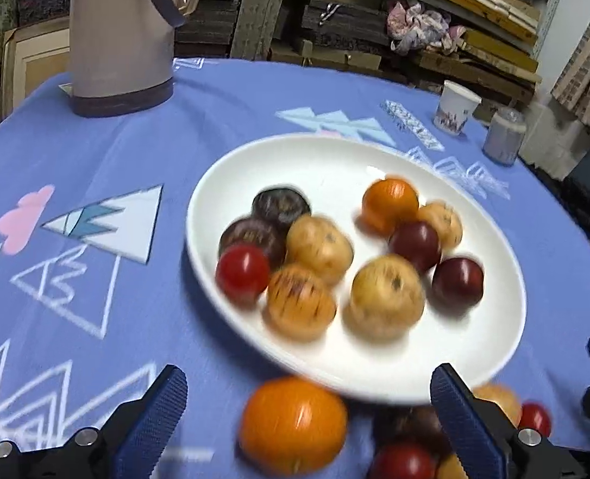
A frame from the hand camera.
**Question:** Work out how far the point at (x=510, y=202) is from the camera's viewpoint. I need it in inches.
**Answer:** Looks like 15.7 in.

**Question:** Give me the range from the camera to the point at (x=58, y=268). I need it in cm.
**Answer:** I'd estimate 19.7 cm.

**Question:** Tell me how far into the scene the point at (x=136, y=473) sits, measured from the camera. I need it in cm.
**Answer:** It's roughly 6.5 cm from the lens.

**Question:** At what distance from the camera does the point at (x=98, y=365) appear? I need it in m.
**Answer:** It's about 0.156 m away.

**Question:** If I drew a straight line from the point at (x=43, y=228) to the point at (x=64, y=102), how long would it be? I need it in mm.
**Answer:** About 303 mm, straight-line.

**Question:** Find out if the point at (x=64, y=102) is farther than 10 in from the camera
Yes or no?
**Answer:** yes

